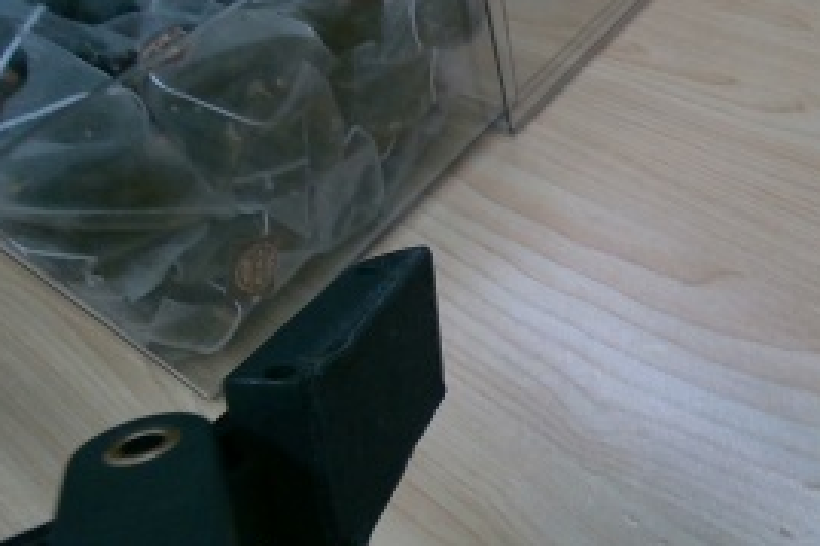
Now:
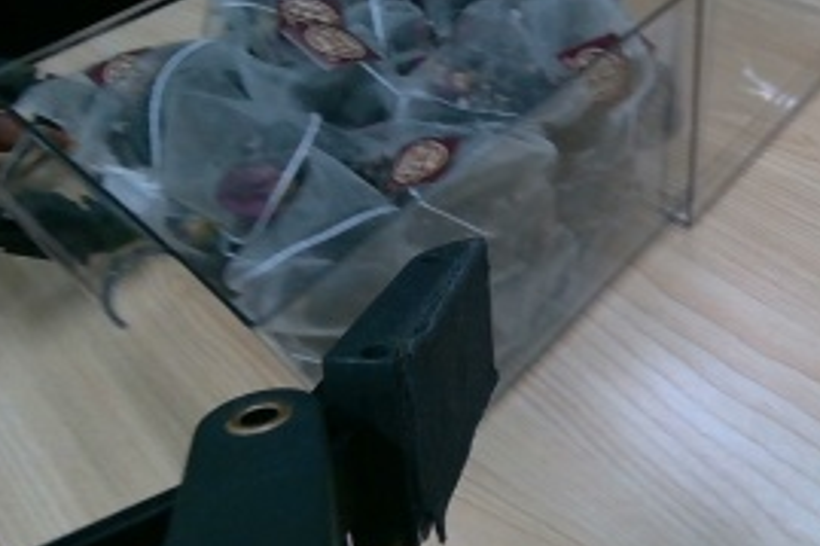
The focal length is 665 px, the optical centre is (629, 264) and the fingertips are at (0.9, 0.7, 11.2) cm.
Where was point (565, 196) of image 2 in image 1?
[350, 94]
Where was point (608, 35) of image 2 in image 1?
out of view
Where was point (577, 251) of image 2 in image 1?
[381, 156]
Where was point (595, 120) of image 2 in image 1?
[370, 11]
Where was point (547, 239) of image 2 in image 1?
[334, 138]
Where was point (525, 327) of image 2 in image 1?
[327, 233]
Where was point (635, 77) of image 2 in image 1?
out of view
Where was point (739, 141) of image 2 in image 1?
[565, 52]
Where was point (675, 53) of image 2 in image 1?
out of view
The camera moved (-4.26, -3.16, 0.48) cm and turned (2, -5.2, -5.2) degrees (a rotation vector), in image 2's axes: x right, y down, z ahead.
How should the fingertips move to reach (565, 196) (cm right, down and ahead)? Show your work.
Match in image 1: (350, 94)
Lens distortion: small
With the camera's turn undone = (350, 94) rotated by (-2, 5.2, 5.2) degrees = (435, 103)
Disparity in x = 435 − 565 = -130 px
Pixels from centre = 435 − 629 = -194 px
Depth = (focal length × move right − pixels from centre × move ahead) / disparity = (665 × (-4.26) − (-194) × 0.48) / (-130) = (-2832.9 − (-93.12)) / (-130) = -2739.78 / (-130) = 21.1 cm
Right of the camera = (x − centre x) × depth / focal length = (565 − 629) × 21.1 / 665 = -2.0 cm
Down from the camera = (y − centre y) × depth / focal length = (196 − 264) × 21.1 / 665 = -2.2 cm
Offset = (right, down, depth) − fingertips = (-2.0, -2.2, 21.1) − (0.9, 0.7, 11.2) = (-2.9, -2.9, 9.9) cm
Would the fingertips close on that exact spot? no
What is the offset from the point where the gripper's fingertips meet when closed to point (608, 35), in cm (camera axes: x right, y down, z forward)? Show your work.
Match in image 1: out of view, so can't triangulate
Depth ≈ 19.9 cm
Right of the camera = (x − centre x) × depth / focal length = (608 − 629) × 19.9 / 665 = -0.6 cm
Down from the camera = (y − centre y) × depth / focal length = (35 − 264) × 19.9 / 665 = -6.9 cm
Offset = (right, down, depth) − fingertips = (-0.6, -6.9, 19.9) − (0.9, 0.7, 11.2) = (-1.5, -7.6, 8.7) cm
Would the fingertips close on that exact spot? no
